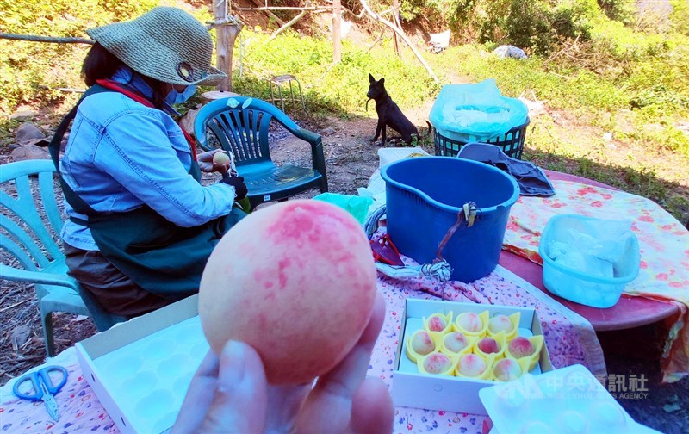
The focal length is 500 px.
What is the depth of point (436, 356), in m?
1.090
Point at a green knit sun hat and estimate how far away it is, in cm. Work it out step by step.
Position in the image: (162, 46)
Edges: (88, 30), (226, 75)
Span in pixels = sqrt((226 - 88)^2 + (75 - 30)^2) = 145 px
Real span ≈ 39.7 cm
Distance = focal length * real span / span in pixels = 500 * 39.7 / 145 = 136.9 cm
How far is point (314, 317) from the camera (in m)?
0.729
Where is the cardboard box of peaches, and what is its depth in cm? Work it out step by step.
Position in the image: (462, 352)
Edges: (394, 371), (542, 333)
Span in pixels = sqrt((542 - 394)^2 + (371 - 333)^2) = 153 px
Real span ≈ 33.7 cm
Distance = focal length * real span / span in pixels = 500 * 33.7 / 153 = 110.1 cm
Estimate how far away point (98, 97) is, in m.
1.282
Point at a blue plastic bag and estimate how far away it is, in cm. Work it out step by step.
Position in the image: (475, 112)
Edges: (431, 112), (528, 111)
Span in pixels = sqrt((528 - 431)^2 + (112 - 111)^2) = 97 px
Real span ≈ 44.1 cm
Distance = focal length * real span / span in pixels = 500 * 44.1 / 97 = 227.3 cm
